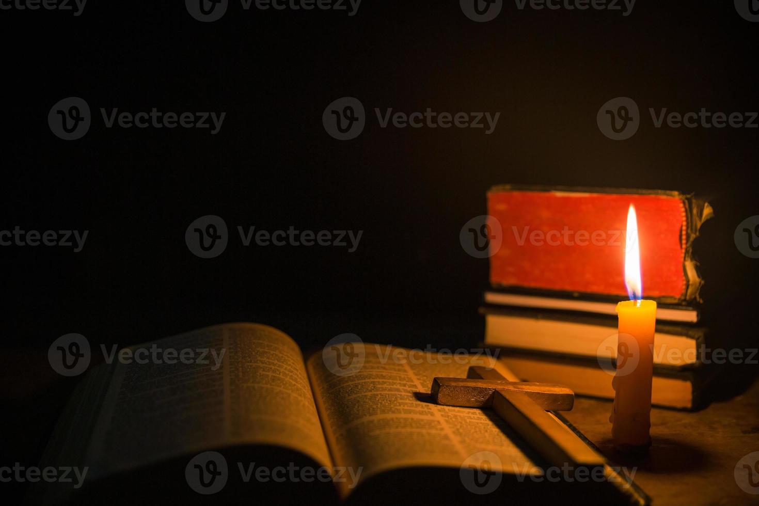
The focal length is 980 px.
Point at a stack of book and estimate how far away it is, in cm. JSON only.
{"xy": [590, 283], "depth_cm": 68.0}
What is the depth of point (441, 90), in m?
0.831
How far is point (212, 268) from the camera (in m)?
0.858
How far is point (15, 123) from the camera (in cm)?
82.2
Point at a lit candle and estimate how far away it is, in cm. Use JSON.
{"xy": [634, 352], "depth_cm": 55.0}
